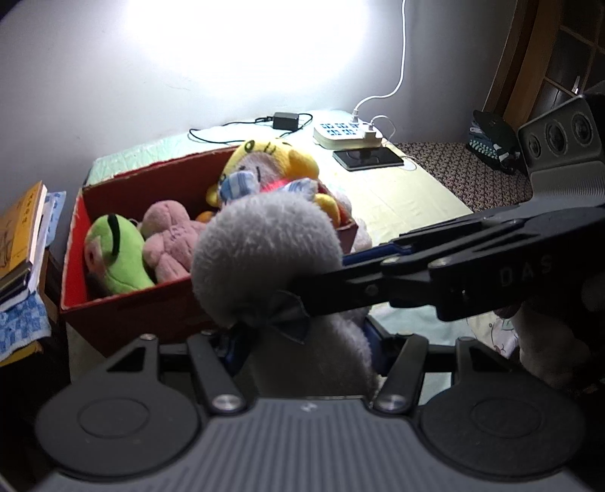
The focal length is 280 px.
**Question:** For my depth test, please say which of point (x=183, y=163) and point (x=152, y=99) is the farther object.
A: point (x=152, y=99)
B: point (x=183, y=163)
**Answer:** A

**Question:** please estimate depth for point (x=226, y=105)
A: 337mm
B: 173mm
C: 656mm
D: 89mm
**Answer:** C

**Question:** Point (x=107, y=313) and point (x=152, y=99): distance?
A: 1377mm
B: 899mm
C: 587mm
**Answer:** C

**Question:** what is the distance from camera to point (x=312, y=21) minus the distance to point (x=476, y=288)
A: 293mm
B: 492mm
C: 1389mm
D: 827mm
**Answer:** B

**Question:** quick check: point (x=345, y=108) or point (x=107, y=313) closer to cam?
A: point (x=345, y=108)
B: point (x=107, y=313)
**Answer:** B

